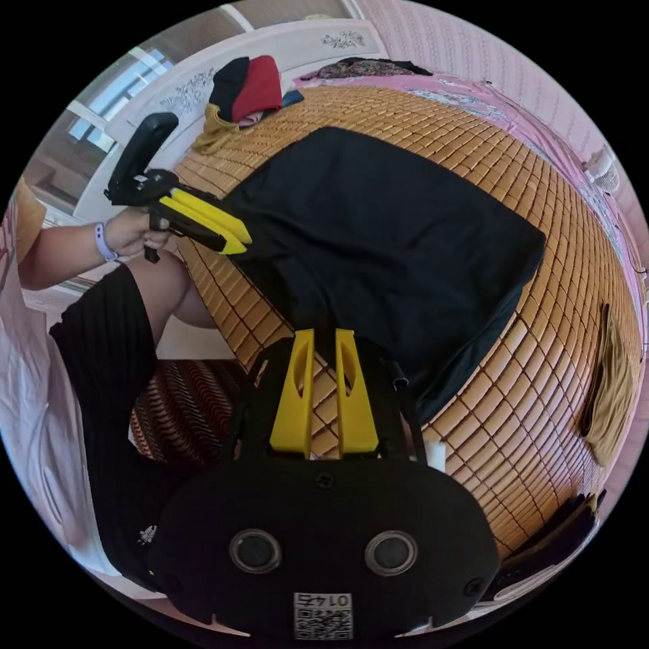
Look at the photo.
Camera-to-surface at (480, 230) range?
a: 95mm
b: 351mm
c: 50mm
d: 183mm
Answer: d
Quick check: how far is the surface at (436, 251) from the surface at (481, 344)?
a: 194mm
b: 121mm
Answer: b
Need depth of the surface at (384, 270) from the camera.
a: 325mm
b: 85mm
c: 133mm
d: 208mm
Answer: d
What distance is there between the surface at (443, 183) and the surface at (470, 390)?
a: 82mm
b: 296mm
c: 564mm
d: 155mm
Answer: b
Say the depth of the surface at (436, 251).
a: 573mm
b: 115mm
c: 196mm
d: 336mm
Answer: c
